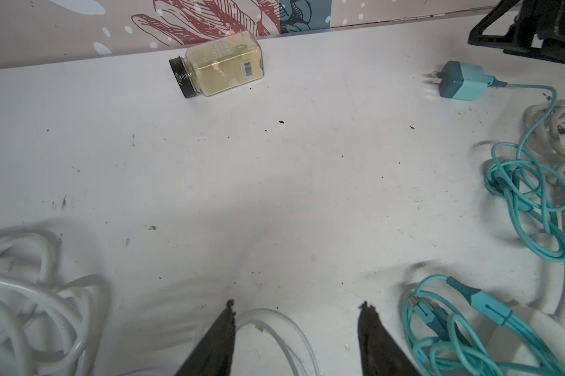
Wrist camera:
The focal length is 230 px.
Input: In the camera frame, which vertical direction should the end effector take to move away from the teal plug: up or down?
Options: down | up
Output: down
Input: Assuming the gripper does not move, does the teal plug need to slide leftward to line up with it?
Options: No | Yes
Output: Yes
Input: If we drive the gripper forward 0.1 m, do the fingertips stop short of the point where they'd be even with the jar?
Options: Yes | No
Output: Yes
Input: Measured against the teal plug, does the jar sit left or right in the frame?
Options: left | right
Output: left
